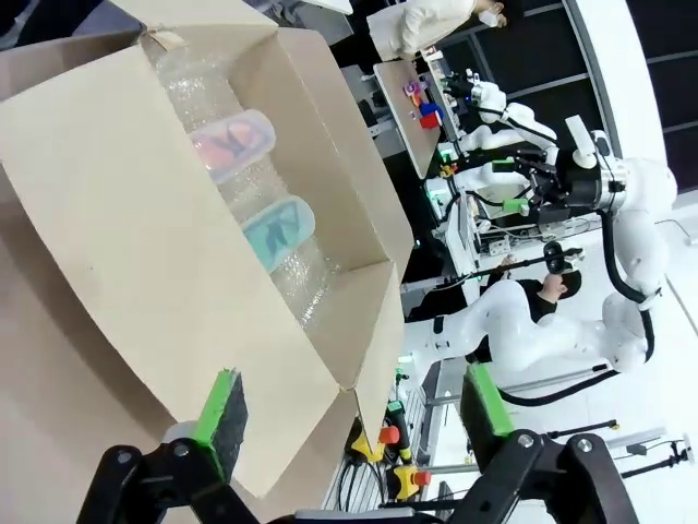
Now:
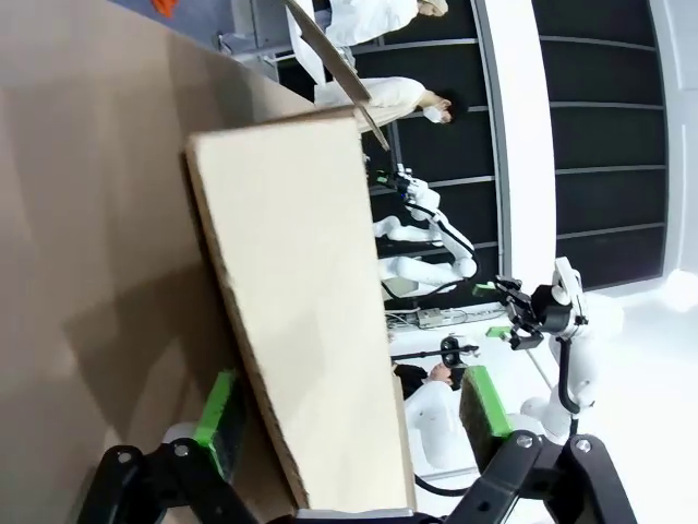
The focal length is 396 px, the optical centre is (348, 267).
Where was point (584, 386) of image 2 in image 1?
[635, 266]
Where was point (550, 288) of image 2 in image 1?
[571, 153]
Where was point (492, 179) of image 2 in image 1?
[586, 77]
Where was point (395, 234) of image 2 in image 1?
[488, 143]
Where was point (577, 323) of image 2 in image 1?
[612, 190]
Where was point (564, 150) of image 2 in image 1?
[653, 36]
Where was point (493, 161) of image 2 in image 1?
[583, 58]
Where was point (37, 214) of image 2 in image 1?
out of view
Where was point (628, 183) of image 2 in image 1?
out of view
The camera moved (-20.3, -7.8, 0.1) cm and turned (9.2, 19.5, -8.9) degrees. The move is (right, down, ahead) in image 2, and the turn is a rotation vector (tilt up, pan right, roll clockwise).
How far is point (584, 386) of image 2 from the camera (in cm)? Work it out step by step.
In image 1: (635, 266)
Lens distortion: too large to triangulate
Depth ≈ 66.0 cm
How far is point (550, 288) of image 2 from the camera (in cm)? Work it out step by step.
In image 1: (571, 153)
Lens distortion: too large to triangulate
Depth ≈ 64.6 cm
